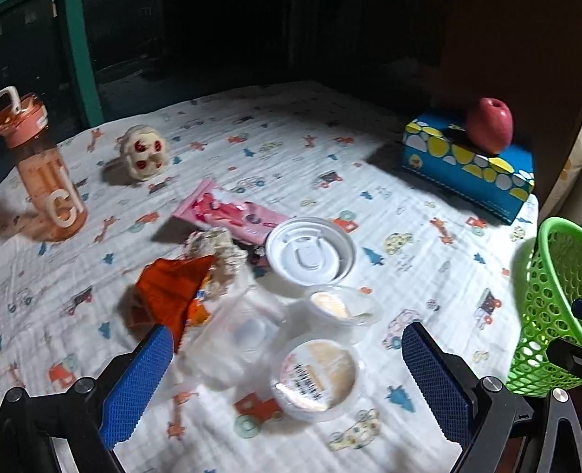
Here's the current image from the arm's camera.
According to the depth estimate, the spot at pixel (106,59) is 410 millimetres from the camera.
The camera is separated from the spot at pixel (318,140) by 516 millimetres.
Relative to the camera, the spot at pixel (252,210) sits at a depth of 352 millimetres.
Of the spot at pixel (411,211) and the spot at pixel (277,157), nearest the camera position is the spot at pixel (411,211).
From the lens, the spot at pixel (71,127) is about 428 millimetres away.
